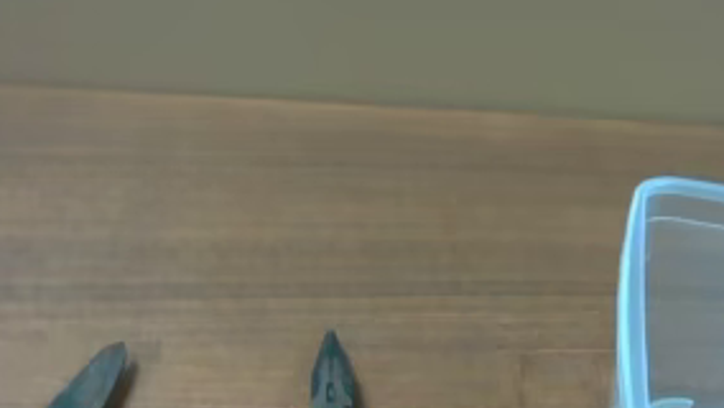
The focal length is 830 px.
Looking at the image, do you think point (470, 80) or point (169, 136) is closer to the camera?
point (169, 136)

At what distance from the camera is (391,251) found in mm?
454

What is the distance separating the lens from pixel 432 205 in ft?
1.635

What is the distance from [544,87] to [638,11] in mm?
86

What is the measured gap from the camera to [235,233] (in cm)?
46.4

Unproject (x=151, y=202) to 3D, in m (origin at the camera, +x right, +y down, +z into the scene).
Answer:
(-0.117, 0.000, 0.489)

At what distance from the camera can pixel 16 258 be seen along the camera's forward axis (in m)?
0.435

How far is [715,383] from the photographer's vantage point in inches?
13.83

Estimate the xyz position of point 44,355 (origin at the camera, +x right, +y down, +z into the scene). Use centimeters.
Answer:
(-13.6, 6.6, 37.0)

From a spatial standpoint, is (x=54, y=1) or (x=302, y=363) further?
(x=54, y=1)

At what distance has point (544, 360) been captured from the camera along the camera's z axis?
0.376 m

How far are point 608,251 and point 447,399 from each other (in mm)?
162

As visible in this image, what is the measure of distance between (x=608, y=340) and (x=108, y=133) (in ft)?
1.147

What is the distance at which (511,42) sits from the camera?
606 millimetres

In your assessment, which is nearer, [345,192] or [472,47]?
[345,192]

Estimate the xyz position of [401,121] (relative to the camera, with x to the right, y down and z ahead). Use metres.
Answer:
(0.030, -0.058, 0.603)

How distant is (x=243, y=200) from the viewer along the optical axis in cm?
49.6

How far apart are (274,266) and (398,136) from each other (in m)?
0.178

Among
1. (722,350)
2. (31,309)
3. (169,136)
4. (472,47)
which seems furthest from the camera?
(472,47)

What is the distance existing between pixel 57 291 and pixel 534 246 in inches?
9.76

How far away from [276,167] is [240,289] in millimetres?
132

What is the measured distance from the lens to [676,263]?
326 mm

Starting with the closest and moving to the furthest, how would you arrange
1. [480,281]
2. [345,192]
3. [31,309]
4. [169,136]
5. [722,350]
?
[722,350] < [31,309] < [480,281] < [345,192] < [169,136]
